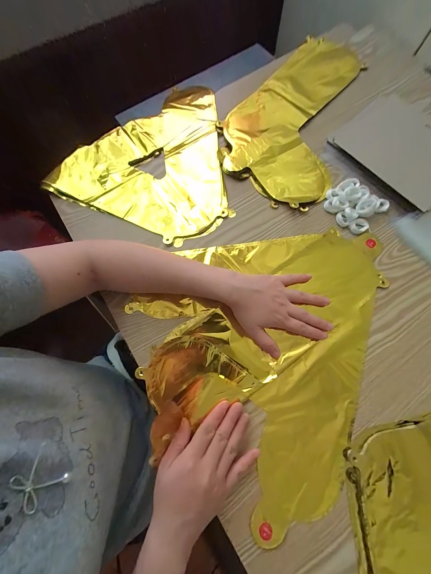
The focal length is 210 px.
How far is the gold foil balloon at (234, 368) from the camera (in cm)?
30.7
